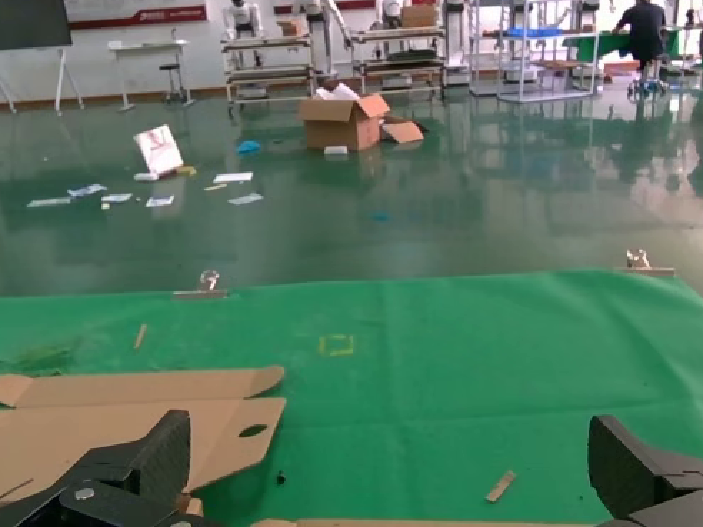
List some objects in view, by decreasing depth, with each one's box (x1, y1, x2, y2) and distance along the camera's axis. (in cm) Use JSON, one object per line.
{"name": "white standing desk", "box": [109, 39, 194, 111], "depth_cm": 688.5}
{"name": "open brown cardboard box", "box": [299, 94, 390, 151], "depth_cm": 415.8}
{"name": "metal binder clip", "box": [173, 270, 227, 300], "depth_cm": 79.5}

